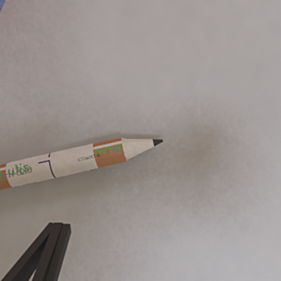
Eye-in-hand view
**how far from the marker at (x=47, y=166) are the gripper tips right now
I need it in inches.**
4.5 inches

